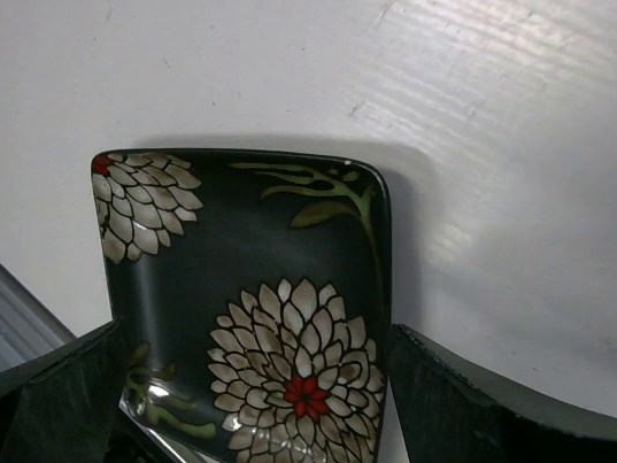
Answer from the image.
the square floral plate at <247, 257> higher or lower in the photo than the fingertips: Higher.
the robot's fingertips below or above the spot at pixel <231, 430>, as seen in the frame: Above.
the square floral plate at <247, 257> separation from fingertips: 4 inches.
